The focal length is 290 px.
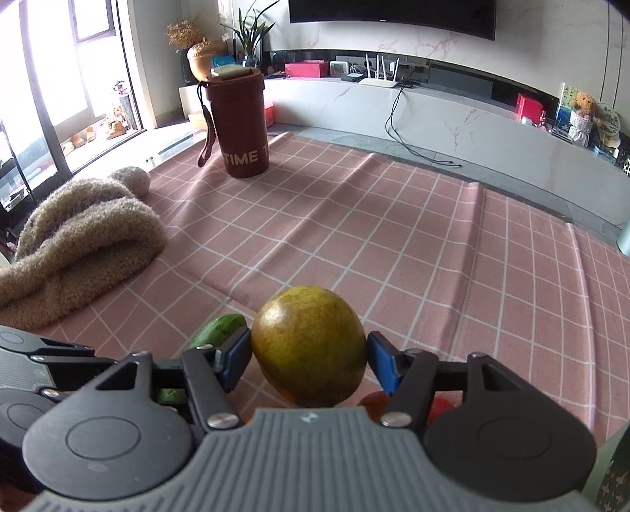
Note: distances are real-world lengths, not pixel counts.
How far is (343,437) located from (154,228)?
11.59 inches

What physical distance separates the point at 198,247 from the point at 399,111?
1415 millimetres

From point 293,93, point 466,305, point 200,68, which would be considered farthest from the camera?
point 200,68

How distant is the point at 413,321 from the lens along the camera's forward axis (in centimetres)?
22.8

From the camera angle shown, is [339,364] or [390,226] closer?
[339,364]

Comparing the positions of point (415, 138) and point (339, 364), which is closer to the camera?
point (339, 364)

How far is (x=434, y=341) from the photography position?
211 millimetres

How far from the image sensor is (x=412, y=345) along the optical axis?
0.691ft

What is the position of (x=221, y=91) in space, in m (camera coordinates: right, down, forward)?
(-0.113, -0.222, 0.318)

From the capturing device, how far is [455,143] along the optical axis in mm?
1286

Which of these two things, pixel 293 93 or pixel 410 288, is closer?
pixel 410 288

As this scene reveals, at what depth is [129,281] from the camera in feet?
0.90

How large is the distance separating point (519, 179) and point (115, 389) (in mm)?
1670

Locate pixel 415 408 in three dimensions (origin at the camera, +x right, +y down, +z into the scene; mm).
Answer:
(25, 34, 61)

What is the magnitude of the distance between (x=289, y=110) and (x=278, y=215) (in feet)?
5.21

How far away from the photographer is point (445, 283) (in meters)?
0.25

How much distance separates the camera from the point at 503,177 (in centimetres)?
121.1

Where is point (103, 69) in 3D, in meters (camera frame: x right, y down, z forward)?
(-2.247, -2.129, 2.064)

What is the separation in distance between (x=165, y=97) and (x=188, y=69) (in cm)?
34.7

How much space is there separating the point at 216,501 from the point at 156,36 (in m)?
2.73

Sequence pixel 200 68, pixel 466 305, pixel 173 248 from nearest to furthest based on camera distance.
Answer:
1. pixel 466 305
2. pixel 173 248
3. pixel 200 68

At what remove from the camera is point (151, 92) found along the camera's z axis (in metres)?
1.89

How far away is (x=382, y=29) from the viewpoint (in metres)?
1.24
